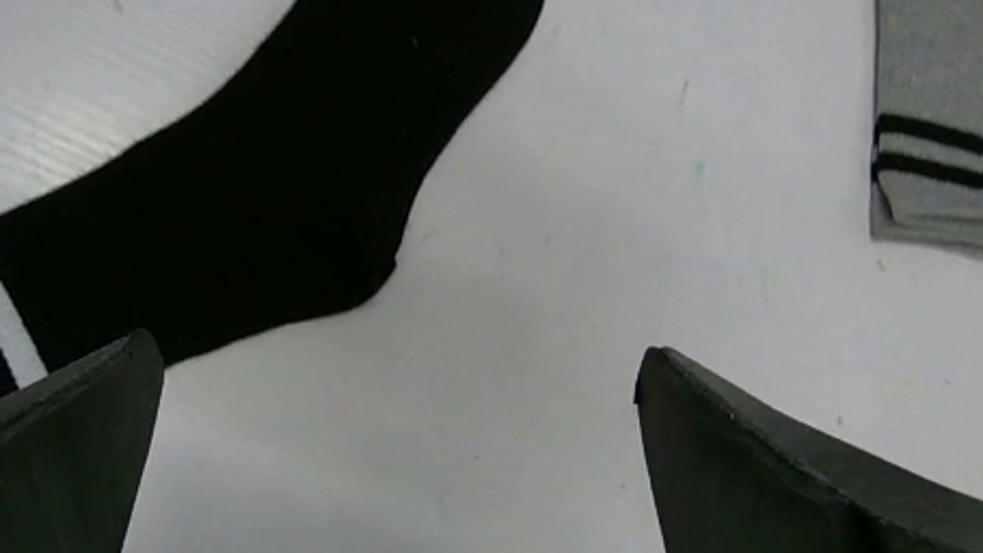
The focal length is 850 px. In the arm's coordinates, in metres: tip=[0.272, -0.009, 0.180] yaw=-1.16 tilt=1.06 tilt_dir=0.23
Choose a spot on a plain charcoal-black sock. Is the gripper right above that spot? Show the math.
Plain charcoal-black sock: at (253, 219)
Spot straight below the gripper: (275, 377)
Error right in the image ~ -0.011 m
Error up in the image ~ 0.056 m
Image right, in the arm's axes = (cos(yaw), sin(yaw)) = (cos(-1.16), sin(-1.16)) = (0.399, -0.917)
Image up, in the arm's axes = (-sin(yaw), cos(yaw)) = (0.917, 0.399)
Move = error right * image right + error up * image up = -0.011 * (0.399, -0.917) + 0.056 * (0.917, 0.399) = (0.047, 0.032) m
New position = tip + move = (0.272, -0.009) + (0.047, 0.032) = (0.319, 0.023) m
Length of the move = sqrt(0.047**2 + 0.032**2) = 0.057 m
Lined up (within 0.02 m)? 0.057 >= 0.02, so no
